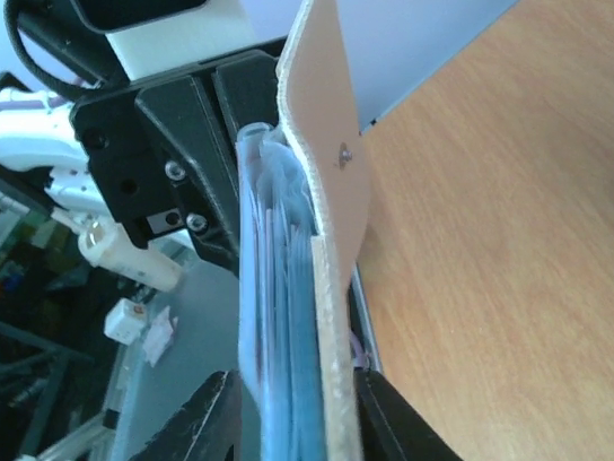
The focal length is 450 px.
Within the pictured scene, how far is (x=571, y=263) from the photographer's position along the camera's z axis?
330mm

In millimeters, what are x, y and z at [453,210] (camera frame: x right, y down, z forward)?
(144, -19, 442)

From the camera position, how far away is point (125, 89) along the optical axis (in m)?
0.143

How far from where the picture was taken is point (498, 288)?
362 mm

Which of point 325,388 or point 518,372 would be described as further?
point 518,372

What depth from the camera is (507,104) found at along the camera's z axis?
465 mm

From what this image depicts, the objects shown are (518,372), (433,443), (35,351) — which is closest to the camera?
(433,443)

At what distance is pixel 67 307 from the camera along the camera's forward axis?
4.366 meters

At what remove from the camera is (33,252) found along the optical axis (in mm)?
4938

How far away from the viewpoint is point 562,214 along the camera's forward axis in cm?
35.6

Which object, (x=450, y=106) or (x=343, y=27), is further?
(x=343, y=27)

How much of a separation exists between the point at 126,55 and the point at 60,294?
5169mm

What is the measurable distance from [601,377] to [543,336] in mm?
45

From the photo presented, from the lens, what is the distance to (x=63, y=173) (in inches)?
17.19

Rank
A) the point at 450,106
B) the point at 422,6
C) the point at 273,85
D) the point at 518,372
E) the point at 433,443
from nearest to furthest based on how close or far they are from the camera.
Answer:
the point at 433,443
the point at 273,85
the point at 518,372
the point at 450,106
the point at 422,6

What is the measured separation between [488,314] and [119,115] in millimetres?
314

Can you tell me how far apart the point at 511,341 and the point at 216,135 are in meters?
0.294

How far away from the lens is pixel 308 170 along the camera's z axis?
99mm

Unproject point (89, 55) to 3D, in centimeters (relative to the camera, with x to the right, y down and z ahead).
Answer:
(-10.5, -8.4, 21.0)

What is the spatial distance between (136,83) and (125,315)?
0.751m

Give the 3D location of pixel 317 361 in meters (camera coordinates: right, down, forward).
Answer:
(0.002, 0.024, 0.080)

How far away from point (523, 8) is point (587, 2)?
84 millimetres

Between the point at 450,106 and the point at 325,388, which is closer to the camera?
the point at 325,388
